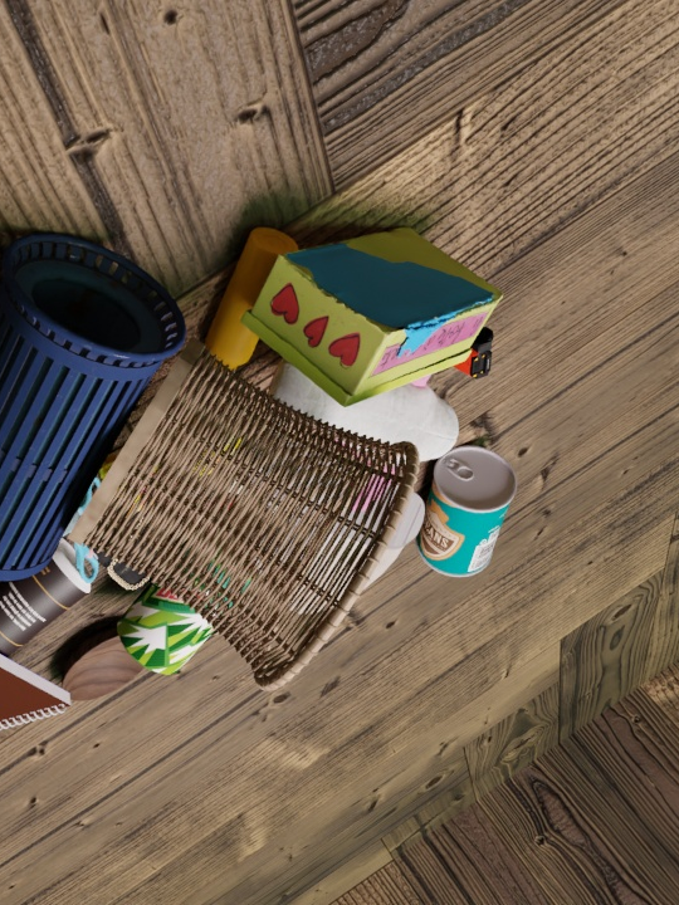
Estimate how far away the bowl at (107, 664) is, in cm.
130.7
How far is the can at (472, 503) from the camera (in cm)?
144.8
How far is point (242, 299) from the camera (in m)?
0.965
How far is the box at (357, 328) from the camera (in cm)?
97.3
